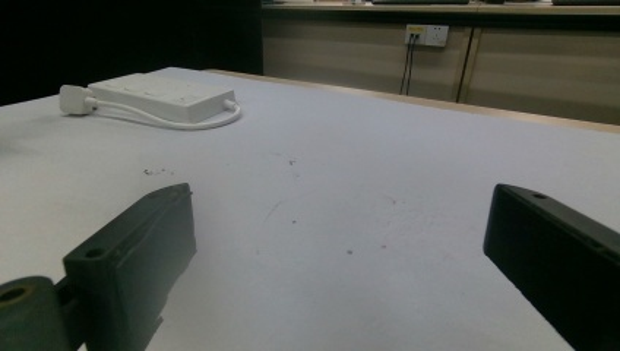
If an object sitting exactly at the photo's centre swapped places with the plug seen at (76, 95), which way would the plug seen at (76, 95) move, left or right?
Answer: right
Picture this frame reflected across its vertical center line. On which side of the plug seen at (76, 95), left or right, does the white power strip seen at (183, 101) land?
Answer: left
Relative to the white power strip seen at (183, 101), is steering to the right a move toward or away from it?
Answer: away from
